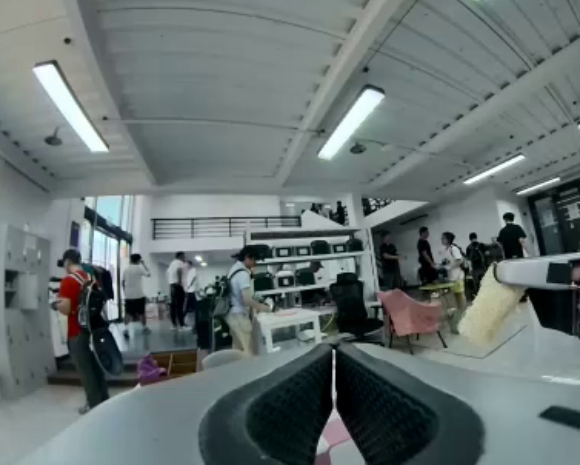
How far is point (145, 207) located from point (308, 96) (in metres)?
4.619

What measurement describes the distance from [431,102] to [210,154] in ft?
9.628

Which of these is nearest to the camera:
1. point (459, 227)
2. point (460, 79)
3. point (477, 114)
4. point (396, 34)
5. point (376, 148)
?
point (396, 34)

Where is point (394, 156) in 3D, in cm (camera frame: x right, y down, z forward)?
(168.2, -126.5, 342.3)

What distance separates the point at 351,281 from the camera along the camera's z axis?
3162mm

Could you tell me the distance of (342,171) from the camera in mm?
3931

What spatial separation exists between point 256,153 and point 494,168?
3997mm

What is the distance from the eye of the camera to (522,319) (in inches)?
88.07

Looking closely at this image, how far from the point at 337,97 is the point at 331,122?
0.432m

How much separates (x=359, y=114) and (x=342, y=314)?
2415mm

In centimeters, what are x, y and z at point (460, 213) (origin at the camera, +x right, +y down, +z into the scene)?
(393.1, -45.0, 446.7)

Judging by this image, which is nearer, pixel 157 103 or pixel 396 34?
pixel 396 34

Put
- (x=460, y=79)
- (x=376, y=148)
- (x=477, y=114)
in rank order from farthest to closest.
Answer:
(x=376, y=148) → (x=477, y=114) → (x=460, y=79)

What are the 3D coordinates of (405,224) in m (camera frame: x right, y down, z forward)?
(2.587, -0.191, 4.794)

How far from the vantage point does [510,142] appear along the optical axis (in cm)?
271.1

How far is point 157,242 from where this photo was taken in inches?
195.67

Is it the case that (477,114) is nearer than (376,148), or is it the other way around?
(477,114)

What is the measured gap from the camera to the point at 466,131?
7.863 ft

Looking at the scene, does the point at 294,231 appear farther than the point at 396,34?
Yes

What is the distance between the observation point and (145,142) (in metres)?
2.655

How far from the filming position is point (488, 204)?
4024 millimetres

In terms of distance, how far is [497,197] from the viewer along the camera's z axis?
13.008 ft

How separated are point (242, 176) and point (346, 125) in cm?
218.1
